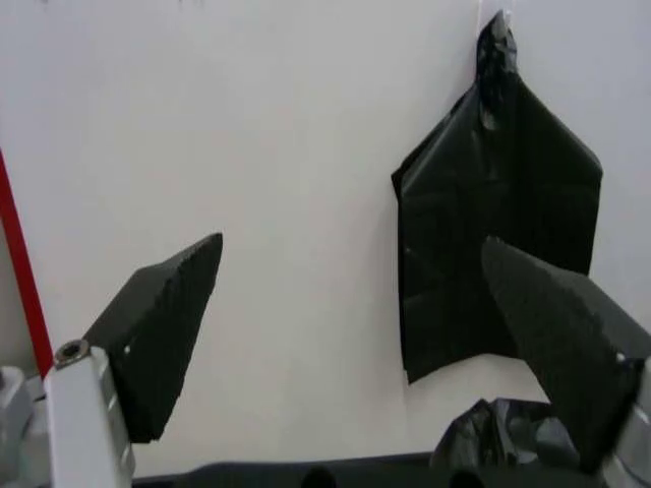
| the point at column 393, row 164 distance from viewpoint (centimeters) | 52.4 |
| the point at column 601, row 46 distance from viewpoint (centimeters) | 49.6 |
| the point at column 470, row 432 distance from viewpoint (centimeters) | 38.0 |
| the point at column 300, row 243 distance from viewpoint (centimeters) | 54.7 |
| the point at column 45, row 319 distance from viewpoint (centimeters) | 56.0 |
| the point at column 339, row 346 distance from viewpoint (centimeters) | 59.0 |
